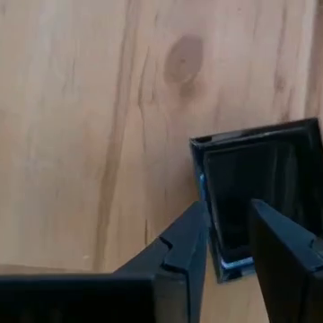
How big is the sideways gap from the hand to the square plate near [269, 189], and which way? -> 0.8 in to the right, roughly.
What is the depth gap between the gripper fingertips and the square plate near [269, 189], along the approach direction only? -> 1.0 in from the fingertips.
